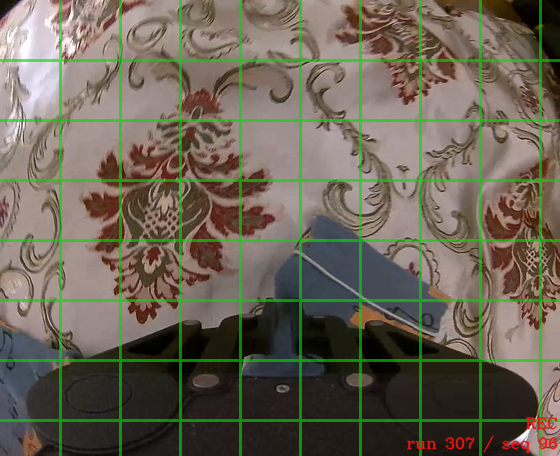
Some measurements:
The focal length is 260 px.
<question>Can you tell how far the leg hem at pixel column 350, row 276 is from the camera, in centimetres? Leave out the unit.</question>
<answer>17.8</answer>
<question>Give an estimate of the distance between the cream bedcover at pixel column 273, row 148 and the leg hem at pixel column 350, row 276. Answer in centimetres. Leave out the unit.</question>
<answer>11.9</answer>
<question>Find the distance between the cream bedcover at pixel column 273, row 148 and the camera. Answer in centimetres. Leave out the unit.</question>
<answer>20.7</answer>
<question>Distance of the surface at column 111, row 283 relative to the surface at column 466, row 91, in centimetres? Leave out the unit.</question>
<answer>38.1</answer>
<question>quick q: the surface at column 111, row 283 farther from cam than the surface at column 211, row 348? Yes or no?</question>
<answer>Yes.</answer>
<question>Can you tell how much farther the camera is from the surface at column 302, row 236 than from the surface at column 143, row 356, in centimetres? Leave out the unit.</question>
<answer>12.2</answer>
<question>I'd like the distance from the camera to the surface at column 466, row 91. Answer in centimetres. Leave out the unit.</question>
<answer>19.7</answer>
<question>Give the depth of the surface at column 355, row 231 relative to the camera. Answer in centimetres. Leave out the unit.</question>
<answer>19.3</answer>
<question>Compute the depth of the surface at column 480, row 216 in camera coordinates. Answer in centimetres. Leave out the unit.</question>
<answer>20.3</answer>
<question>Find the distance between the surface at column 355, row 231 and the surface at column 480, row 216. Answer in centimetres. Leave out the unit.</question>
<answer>14.1</answer>
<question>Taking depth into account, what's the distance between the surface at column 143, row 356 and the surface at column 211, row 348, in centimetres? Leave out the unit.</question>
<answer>2.1</answer>
